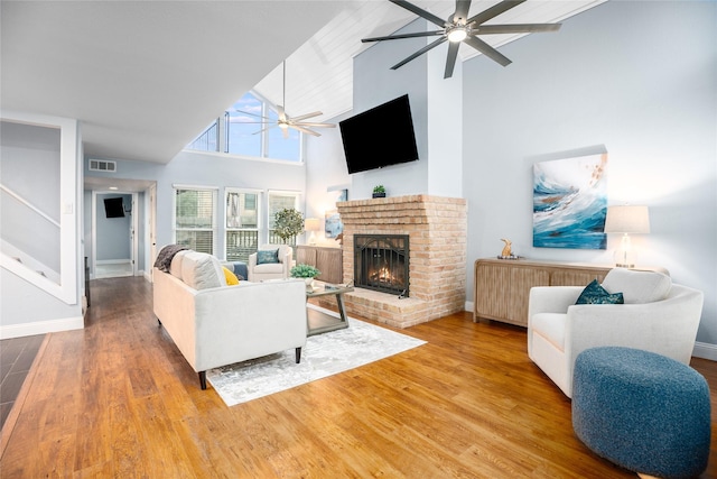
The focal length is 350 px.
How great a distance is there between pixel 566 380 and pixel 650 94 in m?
2.96

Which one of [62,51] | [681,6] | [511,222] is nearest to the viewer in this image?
[62,51]

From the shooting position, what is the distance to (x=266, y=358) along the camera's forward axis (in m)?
3.07

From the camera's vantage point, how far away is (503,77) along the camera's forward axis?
14.6ft

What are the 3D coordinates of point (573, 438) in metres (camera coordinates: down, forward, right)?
(1.10, 1.91, 1.19)

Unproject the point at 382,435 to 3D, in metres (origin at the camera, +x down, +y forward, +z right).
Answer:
(1.10, 1.94, 0.14)

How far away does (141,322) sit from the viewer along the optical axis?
425 centimetres

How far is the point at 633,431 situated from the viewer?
161 centimetres

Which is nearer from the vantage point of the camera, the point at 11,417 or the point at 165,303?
the point at 11,417

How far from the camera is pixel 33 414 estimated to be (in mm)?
2146

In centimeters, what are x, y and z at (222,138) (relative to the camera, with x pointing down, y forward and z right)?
(-230, 789, -311)

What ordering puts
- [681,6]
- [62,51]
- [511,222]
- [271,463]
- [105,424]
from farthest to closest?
[511,222] > [681,6] > [62,51] > [105,424] > [271,463]

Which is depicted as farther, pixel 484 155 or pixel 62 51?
pixel 484 155

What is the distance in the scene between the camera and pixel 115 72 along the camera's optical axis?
292 cm

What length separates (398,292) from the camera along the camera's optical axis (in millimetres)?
4680

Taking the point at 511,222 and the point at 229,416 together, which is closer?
the point at 229,416

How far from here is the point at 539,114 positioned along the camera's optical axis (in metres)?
4.15

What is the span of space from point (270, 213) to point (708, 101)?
296 inches

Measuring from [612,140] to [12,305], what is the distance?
658 cm

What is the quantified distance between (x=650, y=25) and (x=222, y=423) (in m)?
4.96

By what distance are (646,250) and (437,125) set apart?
266 centimetres

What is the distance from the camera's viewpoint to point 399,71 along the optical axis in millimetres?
4641

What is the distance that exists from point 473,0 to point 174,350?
16.1 feet
